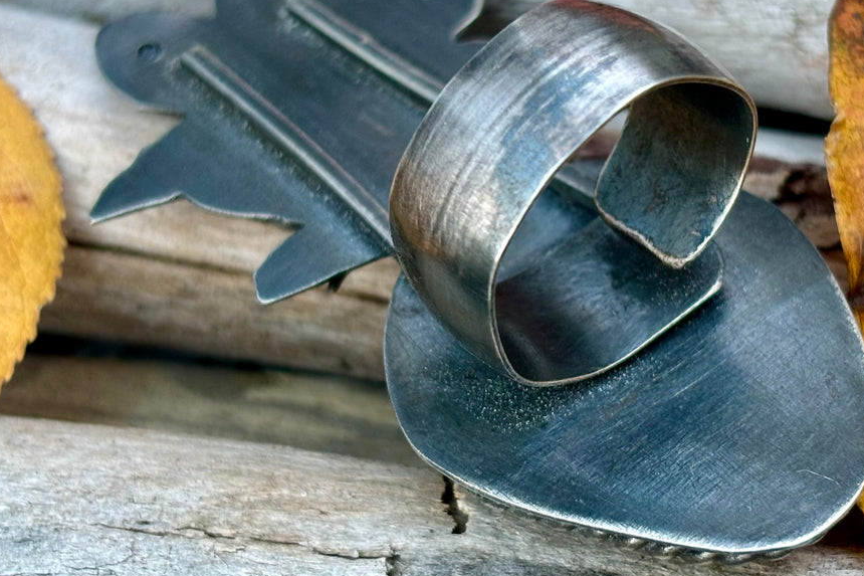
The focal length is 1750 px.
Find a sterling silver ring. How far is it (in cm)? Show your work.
Location: (533, 152)
Endpoints: (469, 349), (672, 32)
Size in the image = sqrt((672 - 469)^2 + (349 - 32)^2) = 376 px
Actual size: about 2.1 cm
Depth = focal length * actual size / size in the image = 1750 * 2.1 / 376 = 9.8 cm
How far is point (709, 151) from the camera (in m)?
0.105
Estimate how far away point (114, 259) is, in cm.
12.6
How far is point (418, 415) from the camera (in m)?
0.103
